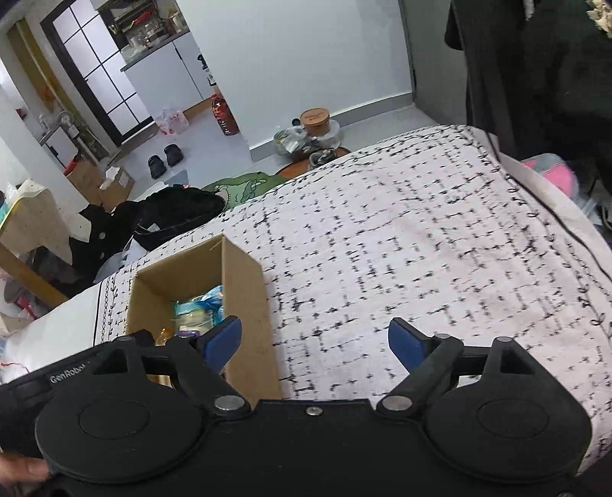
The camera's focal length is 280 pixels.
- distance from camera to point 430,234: 0.324 m.
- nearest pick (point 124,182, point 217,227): Point 217,227.
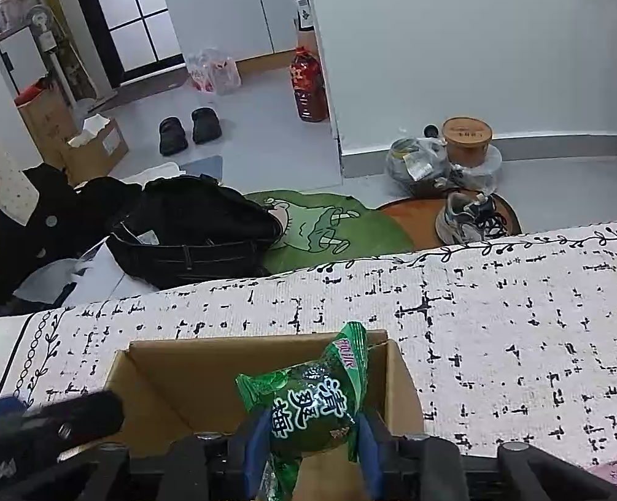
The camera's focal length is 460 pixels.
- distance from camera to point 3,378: 0.382 m.
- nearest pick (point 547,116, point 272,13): Point 547,116.
